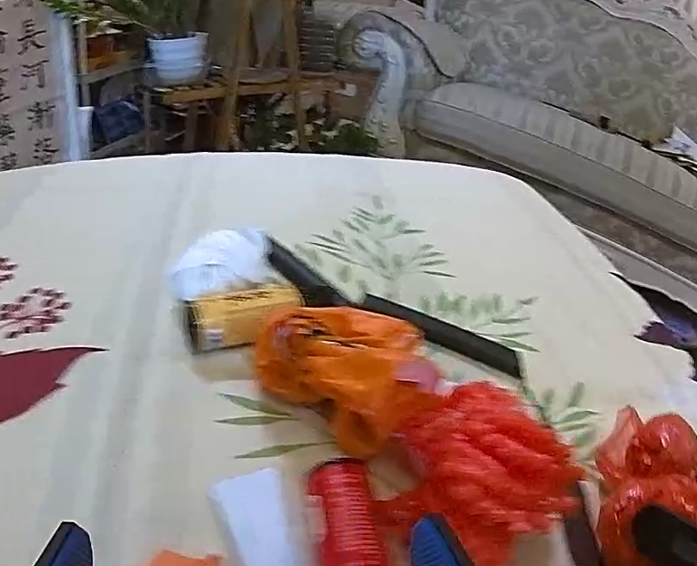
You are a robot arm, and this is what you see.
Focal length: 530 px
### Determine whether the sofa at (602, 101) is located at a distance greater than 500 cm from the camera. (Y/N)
N

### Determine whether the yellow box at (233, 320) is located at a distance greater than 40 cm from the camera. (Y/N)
N

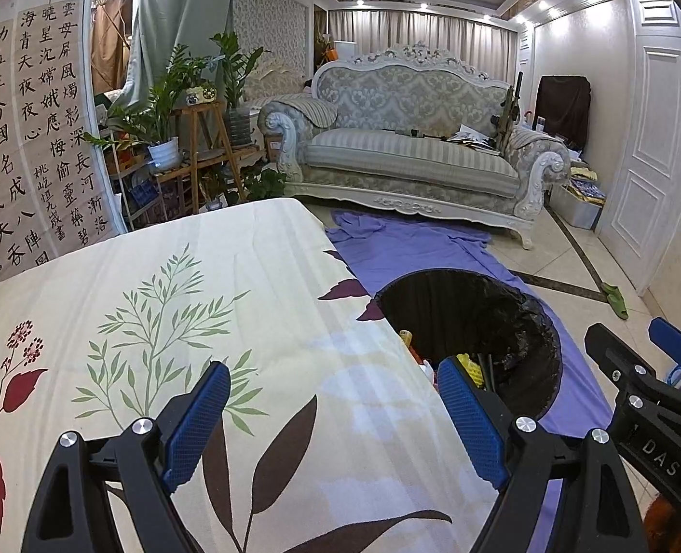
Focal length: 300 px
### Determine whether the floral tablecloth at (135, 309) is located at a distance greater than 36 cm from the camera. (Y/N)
N

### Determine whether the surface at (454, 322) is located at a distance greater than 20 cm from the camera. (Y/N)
Y

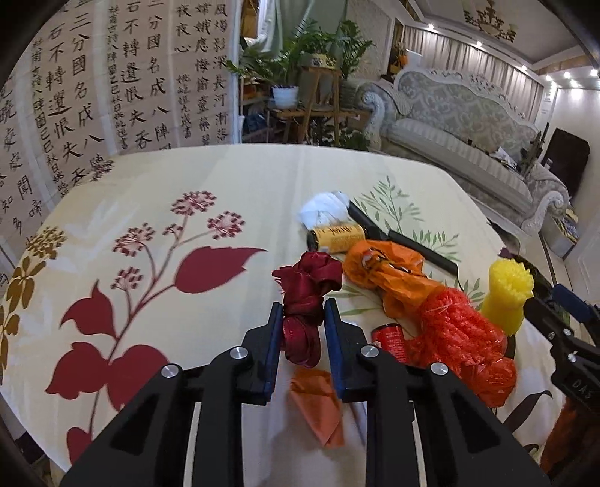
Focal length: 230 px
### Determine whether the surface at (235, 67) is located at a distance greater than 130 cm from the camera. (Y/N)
N

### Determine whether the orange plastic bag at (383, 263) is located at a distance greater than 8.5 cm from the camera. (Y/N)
Y

